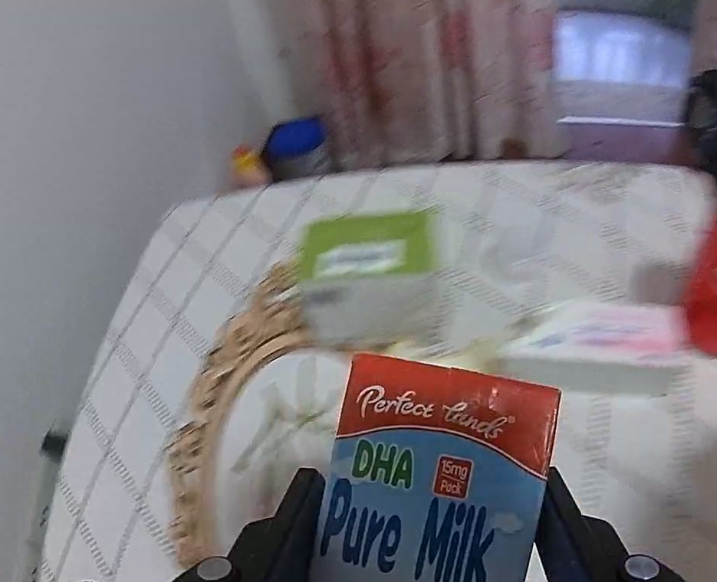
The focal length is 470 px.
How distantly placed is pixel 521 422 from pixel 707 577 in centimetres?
21.2

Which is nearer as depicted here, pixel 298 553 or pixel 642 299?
pixel 298 553

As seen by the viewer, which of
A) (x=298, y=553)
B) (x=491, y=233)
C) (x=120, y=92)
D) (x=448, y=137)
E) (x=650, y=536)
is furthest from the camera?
(x=448, y=137)

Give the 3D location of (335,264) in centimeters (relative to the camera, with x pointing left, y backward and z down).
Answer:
(1.4, -27.9, -1.6)

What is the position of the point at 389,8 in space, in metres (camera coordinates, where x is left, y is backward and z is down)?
(-0.041, -0.847, -0.587)

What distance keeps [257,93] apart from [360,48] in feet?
1.386

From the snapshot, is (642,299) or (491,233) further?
(491,233)

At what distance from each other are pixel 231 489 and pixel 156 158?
0.721m

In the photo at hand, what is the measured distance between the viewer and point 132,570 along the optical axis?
9.95 inches

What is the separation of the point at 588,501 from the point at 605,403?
0.211ft

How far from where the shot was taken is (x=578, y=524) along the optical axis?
77mm

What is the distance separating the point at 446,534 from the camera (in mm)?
86

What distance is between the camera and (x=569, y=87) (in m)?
1.343

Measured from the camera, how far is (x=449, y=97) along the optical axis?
3.419ft

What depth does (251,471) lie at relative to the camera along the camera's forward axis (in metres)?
0.282

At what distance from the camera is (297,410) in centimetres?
30.2

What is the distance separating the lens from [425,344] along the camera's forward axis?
30.8 centimetres

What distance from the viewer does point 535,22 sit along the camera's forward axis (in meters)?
0.876

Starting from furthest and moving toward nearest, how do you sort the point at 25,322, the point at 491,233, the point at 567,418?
the point at 25,322
the point at 491,233
the point at 567,418

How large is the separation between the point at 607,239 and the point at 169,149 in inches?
31.79

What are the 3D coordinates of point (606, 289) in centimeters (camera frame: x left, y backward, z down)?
(-17.8, -30.8, -0.5)
